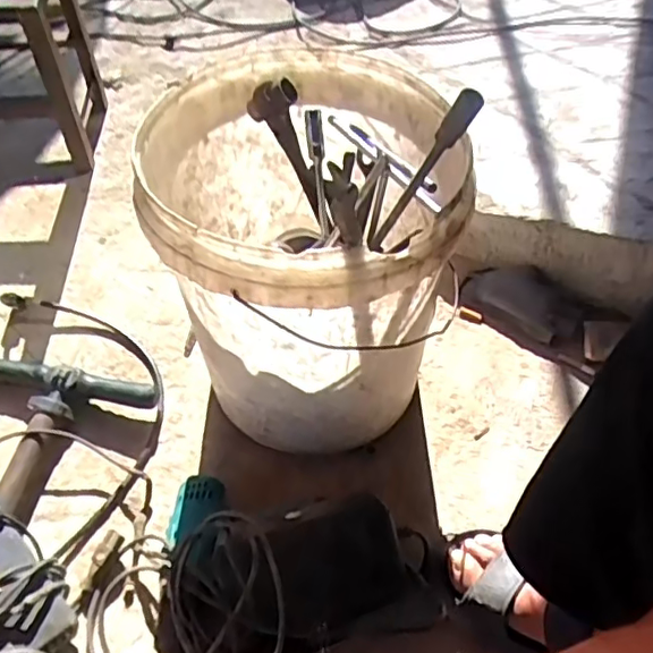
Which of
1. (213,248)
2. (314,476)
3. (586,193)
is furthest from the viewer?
(586,193)

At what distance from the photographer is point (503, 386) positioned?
0.838 metres

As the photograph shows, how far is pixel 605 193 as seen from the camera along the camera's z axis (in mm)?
861

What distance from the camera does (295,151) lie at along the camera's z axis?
73.5 centimetres

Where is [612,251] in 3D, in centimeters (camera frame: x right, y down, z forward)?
(35.9, -9.5, 83.1)

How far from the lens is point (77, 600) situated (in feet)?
2.252

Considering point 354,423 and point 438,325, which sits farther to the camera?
point 438,325

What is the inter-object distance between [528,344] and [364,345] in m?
0.353

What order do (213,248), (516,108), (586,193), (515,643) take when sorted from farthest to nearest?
(516,108)
(586,193)
(515,643)
(213,248)

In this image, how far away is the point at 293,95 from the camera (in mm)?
729

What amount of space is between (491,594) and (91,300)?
65.5cm

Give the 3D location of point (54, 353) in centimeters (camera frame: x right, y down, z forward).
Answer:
(-36.7, 3.6, 89.5)

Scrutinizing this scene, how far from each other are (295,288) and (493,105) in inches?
27.54

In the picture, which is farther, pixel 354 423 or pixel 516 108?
pixel 516 108

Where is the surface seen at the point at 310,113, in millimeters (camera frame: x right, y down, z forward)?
(-18, -228, 710)

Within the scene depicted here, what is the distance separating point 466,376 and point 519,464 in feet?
0.423

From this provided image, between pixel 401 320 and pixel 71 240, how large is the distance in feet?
2.123

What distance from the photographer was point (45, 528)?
74.9 cm

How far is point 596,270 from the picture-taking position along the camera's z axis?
857 millimetres

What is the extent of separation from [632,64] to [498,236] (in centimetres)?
38.6

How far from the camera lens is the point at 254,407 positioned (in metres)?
0.720

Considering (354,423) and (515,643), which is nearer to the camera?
(515,643)

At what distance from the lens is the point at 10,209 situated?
108.8 cm
